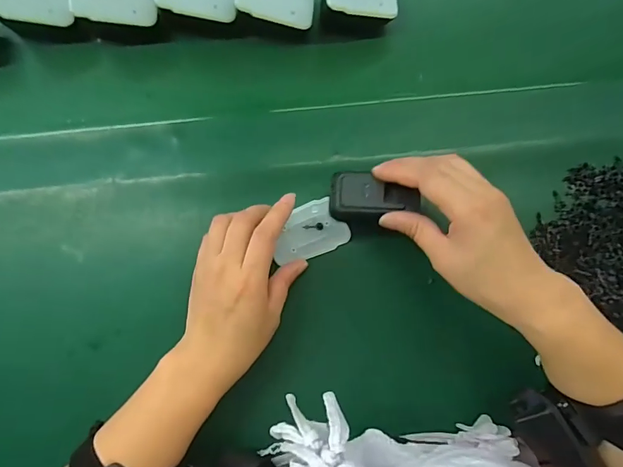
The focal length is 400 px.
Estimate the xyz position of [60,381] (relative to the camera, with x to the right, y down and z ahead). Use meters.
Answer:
(-0.475, 0.281, 0.757)

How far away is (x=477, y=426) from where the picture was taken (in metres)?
0.315

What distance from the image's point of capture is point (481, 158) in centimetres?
37.5

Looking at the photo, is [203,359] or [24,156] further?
[24,156]

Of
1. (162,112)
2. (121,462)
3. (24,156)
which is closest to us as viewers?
(121,462)

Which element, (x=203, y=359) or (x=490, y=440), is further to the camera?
(x=490, y=440)

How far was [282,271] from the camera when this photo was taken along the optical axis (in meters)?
0.325

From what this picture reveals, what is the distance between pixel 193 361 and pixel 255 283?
0.235ft

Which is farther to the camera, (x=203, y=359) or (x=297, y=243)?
(x=297, y=243)

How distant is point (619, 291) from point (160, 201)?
40.3 cm

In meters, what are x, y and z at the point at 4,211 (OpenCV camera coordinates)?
(-0.270, -0.020, 0.351)

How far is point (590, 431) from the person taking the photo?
0.275 m

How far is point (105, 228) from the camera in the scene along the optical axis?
34.3 cm

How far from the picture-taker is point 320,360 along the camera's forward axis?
0.360m

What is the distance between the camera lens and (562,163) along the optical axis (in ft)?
1.182

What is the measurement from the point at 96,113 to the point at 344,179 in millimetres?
271

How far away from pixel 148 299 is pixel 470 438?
0.292m

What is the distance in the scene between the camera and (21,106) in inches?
15.48

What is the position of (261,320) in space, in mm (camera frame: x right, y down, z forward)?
(-36, 64, 291)

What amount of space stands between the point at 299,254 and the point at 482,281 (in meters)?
0.149

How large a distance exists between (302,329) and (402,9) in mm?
331

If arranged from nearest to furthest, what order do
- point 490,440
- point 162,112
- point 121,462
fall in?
point 121,462
point 490,440
point 162,112

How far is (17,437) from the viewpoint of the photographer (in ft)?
2.670
